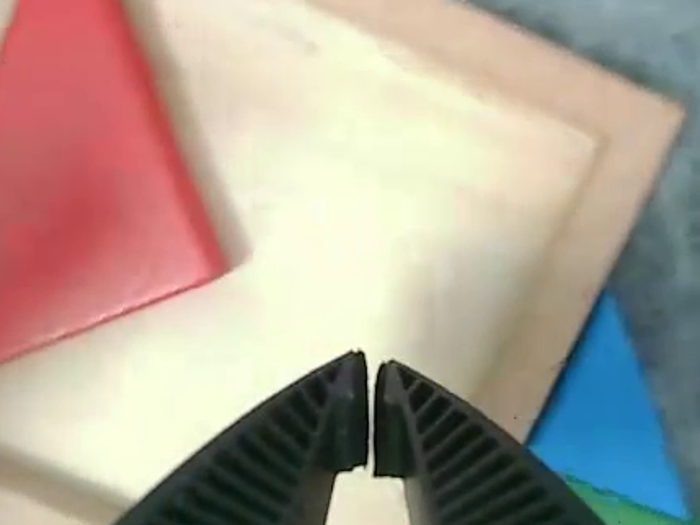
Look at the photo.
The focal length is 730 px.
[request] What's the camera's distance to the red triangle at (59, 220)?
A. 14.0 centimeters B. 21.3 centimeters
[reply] A
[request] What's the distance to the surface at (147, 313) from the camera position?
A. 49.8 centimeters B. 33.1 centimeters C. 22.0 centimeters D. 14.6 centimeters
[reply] D
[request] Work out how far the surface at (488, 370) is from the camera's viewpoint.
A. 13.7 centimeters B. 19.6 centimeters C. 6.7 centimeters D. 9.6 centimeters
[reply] A
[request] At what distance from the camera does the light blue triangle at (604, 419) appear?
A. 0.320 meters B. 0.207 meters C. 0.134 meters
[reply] C
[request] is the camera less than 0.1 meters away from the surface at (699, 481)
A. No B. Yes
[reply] A
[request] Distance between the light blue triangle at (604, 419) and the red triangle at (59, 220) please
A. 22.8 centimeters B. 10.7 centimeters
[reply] B
